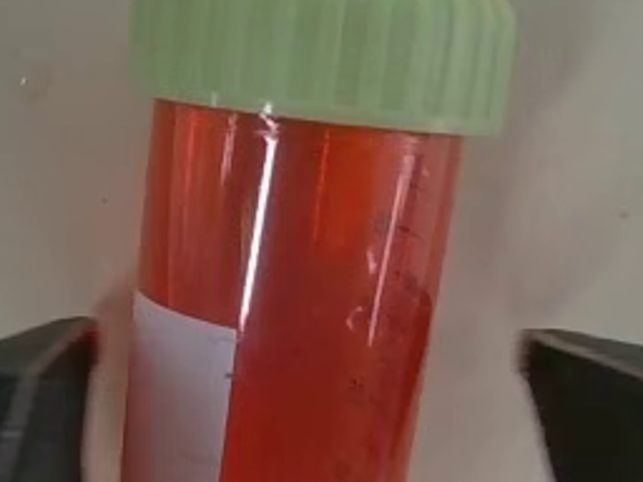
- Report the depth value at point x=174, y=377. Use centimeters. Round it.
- 9 centimeters
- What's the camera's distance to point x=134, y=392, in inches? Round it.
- 4 inches
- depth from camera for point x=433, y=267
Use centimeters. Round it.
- 9 centimeters
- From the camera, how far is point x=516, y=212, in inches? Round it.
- 5 inches
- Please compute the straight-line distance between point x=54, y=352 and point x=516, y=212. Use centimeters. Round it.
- 6 centimeters
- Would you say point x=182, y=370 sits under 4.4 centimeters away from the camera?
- no
